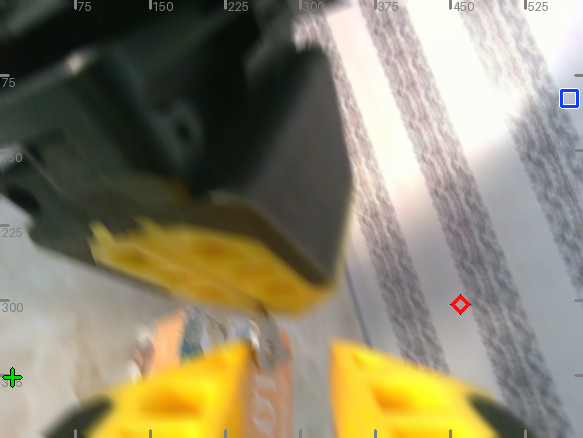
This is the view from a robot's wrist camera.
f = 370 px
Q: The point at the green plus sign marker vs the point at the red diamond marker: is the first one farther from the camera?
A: Nope.
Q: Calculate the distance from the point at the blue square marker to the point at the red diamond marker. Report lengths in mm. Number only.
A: 324
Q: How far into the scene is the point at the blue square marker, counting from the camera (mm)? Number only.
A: 488
